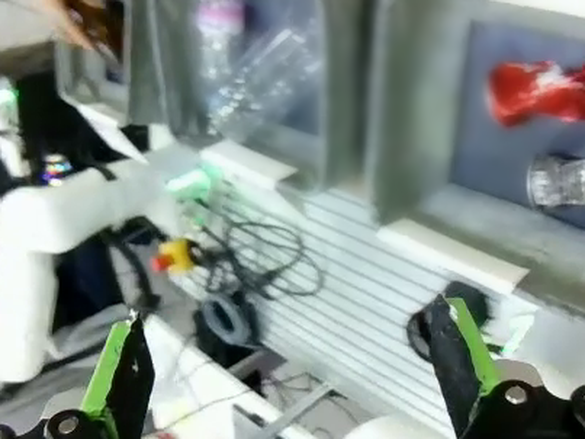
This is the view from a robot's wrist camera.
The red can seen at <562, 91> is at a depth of 369mm.
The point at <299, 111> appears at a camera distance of 627mm.
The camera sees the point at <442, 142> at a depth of 494mm.
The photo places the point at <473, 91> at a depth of 465mm.
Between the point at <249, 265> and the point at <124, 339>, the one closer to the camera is the point at <124, 339>.
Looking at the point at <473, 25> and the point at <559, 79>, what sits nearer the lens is the point at <559, 79>.
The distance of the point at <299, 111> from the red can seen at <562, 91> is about 330mm.
